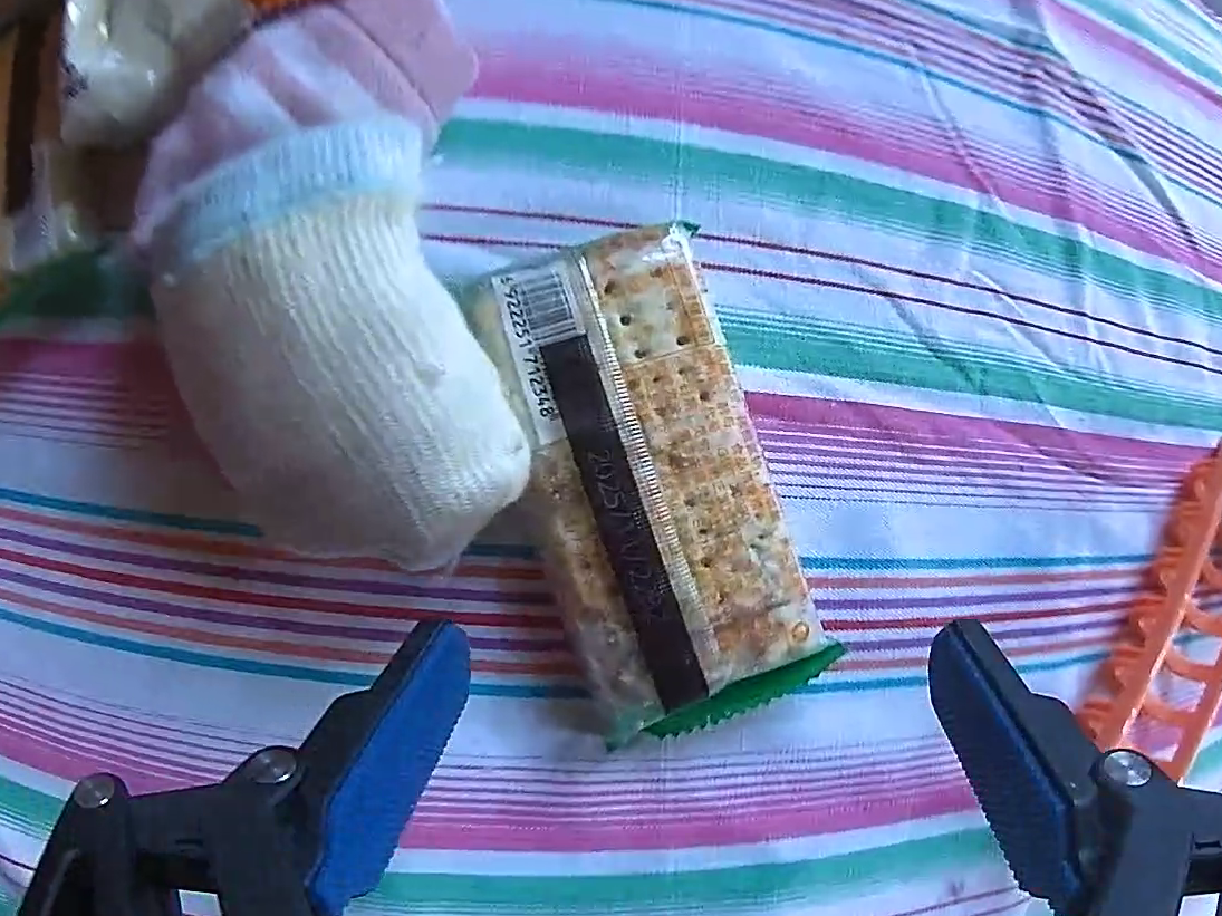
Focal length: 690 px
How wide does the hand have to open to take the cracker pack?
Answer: It's about 4.9 cm across.
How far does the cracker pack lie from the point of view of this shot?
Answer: About 13.8 cm from the camera.
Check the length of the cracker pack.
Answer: I'd say 10.3 cm.
